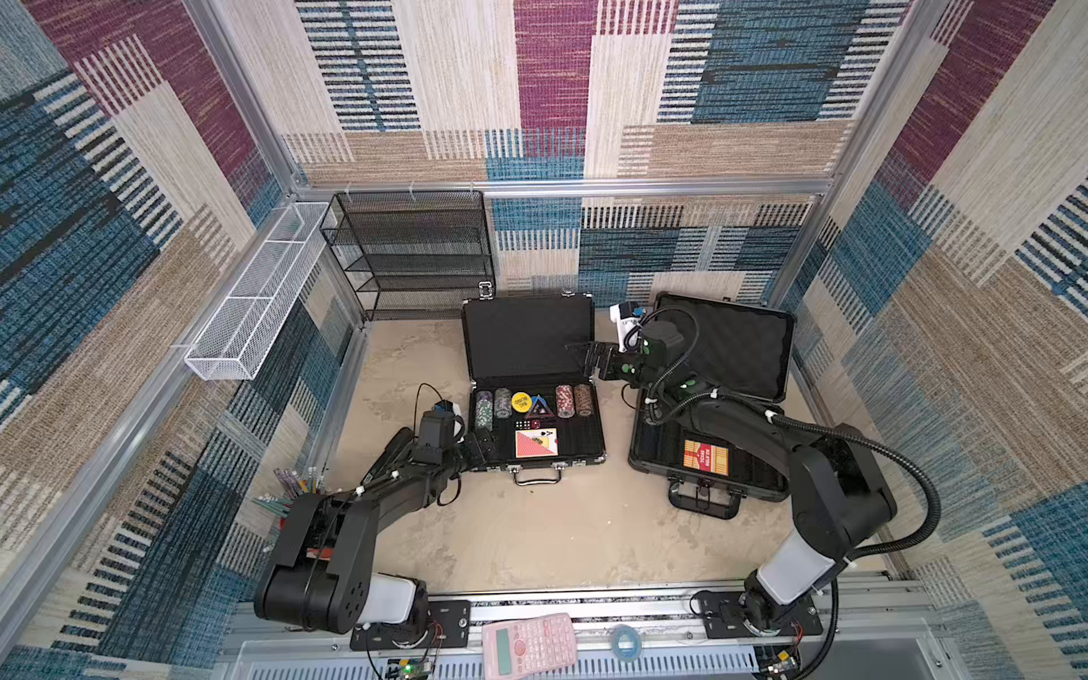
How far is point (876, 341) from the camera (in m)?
0.873
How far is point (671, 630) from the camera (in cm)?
74.6
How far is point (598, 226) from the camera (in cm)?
106.3
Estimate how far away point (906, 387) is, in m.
0.797
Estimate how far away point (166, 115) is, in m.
0.644
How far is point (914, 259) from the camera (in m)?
0.771
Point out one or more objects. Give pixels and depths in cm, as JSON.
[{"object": "grey poker case", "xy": [707, 463], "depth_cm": 90.4}, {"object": "blue tape roll", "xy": [625, 641], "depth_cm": 73.9}, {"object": "orange card deck box", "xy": [706, 457], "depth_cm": 91.5}, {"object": "black stapler", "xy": [395, 449], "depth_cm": 90.2}, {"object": "white wire mesh basket", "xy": [232, 344], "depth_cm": 71.3}, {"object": "pink calculator", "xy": [512, 650], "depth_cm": 70.9}]
